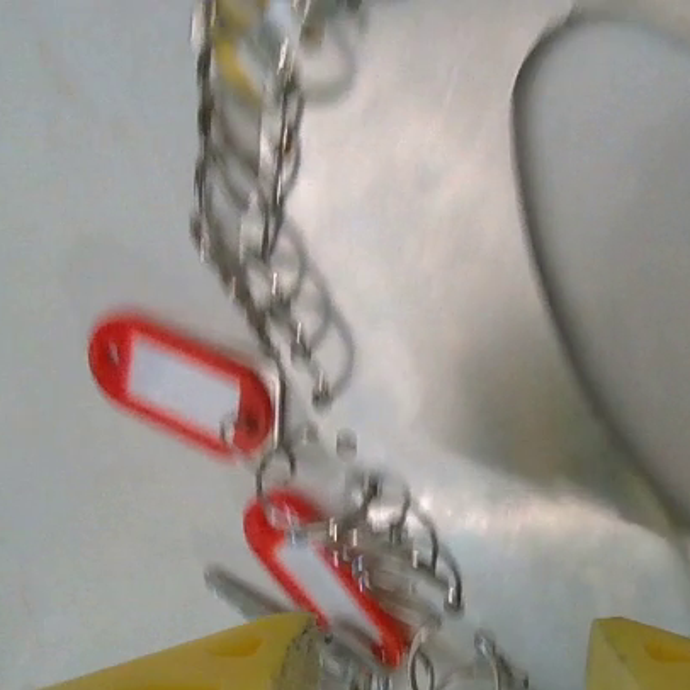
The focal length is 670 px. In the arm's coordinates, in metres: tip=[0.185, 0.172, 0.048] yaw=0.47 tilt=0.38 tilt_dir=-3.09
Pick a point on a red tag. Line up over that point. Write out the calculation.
Red tag: pixel (169, 378)
Going straight down, the gripper lands at: (522, 526)
Offset right in the image ≈ -0.081 m
Offset up in the image ≈ 0.021 m
Image right, in the arm's axes = (cos(yaw), sin(yaw)) = (cos(0.47), sin(0.47)) = (0.892, 0.453)
Image up, in the arm's axes = (-sin(yaw), cos(yaw)) = (-0.453, 0.892)
Move = offset right · image right + offset up · image up = -0.081 · (0.892, 0.453) + 0.021 · (-0.453, 0.892) = (-0.082, -0.018) m
New position = tip + move = (0.185, 0.172) + (-0.082, -0.018) = (0.103, 0.154) m
Length of the move = √((-0.082)² + (-0.018)²) = 0.084 m
Already lined up (within 0.02 m)? 0.084 ≥ 0.02, so no
